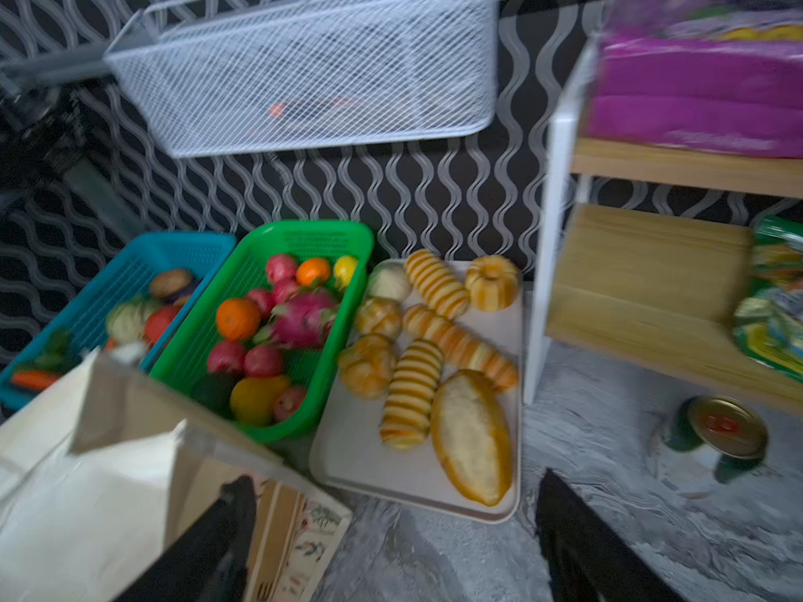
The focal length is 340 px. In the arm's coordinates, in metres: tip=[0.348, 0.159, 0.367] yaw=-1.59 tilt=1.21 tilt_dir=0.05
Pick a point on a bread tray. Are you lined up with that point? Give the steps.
Bread tray: pixel (358, 463)
Spot straight below the gripper: (455, 595)
Gap right in the picture ≈ -0.111 m
Gap up in the picture ≈ 0.129 m
Picture right, in the arm's axes = (cos(yaw), sin(yaw)) = (cos(-1.59), sin(-1.59)) = (-0.019, -1.000)
Picture up, in the arm's axes = (-sin(yaw), cos(yaw)) = (1.000, -0.019)
Move = gap right * picture right + gap up * picture up = -0.111 * (-0.019, -1.000) + 0.129 * (1.000, -0.019) = (0.131, 0.109) m
Target = tip + move = (0.348, 0.159) + (0.131, 0.109) = (0.479, 0.268) m
Length of the move = sqrt(0.131^2 + 0.109^2) = 0.170 m
Lined up (within 0.02 m)? 0.170 >= 0.02, so no
